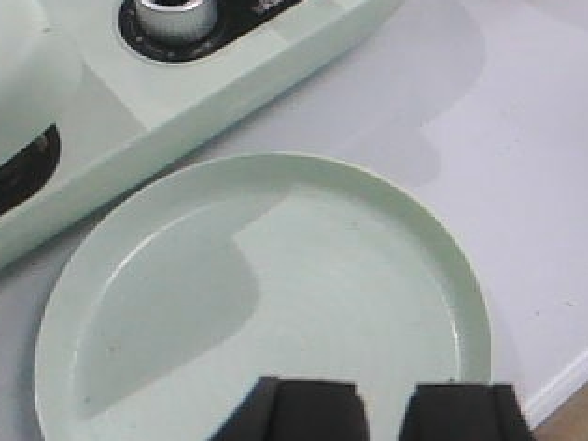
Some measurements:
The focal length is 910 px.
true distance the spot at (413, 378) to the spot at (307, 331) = 2 inches
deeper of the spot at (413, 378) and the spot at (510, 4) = The spot at (510, 4)
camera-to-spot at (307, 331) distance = 15 inches
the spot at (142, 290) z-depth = 16 inches
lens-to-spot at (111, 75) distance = 16 inches
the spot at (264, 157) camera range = 16 inches
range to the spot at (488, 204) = 17 inches
